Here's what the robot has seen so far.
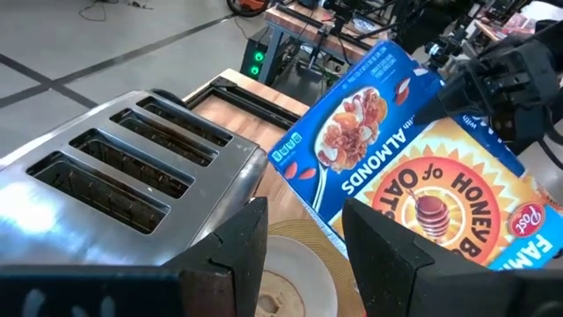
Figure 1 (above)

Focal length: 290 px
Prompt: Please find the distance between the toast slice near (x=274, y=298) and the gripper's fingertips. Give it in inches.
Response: 14.4 in.

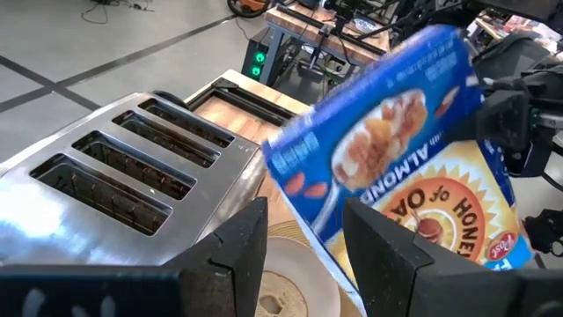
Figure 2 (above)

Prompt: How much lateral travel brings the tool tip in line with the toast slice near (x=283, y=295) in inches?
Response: Left: 0.4 in.

